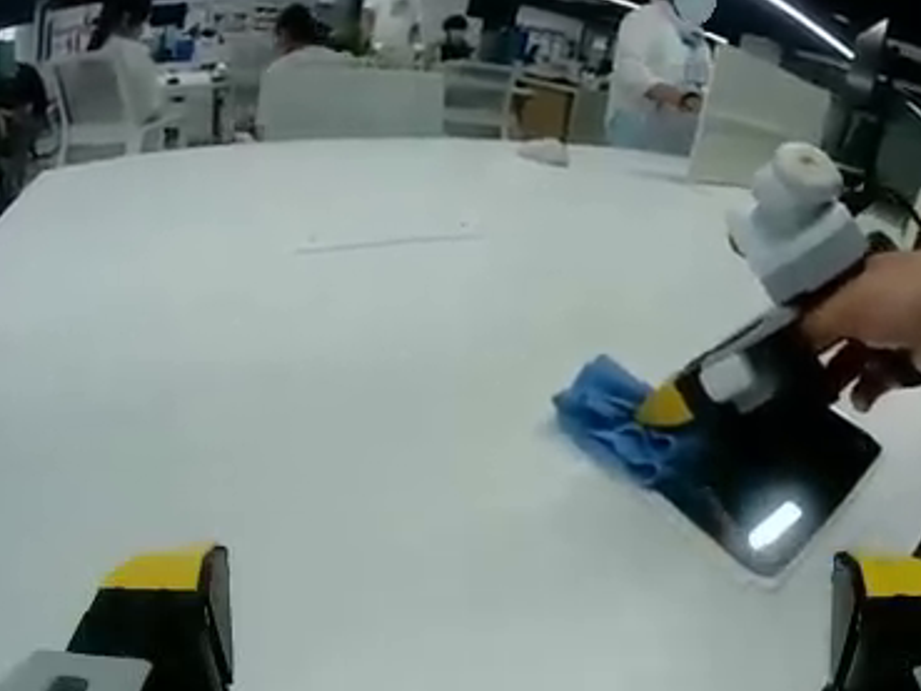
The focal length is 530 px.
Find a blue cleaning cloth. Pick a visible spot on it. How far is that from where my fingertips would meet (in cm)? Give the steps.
Where the fingertips would meet: at (516, 546), depth ≈ 12.4 cm
Blue cleaning cloth: at (600, 402), depth ≈ 35.8 cm
Ahead = object depth - fingertip depth = 35.8 - 12.4 = 23.4 cm
Right of the fingertips ≈ 5.2 cm
Down from the fingertips ≈ -0.9 cm
Straight-line distance = √(ahead² + right² + down²) = √(23.4² + 5.2² + (-0.9)²) = 24.0 cm
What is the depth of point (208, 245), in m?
0.567
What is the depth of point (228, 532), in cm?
24.9
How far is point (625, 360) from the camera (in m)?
0.473
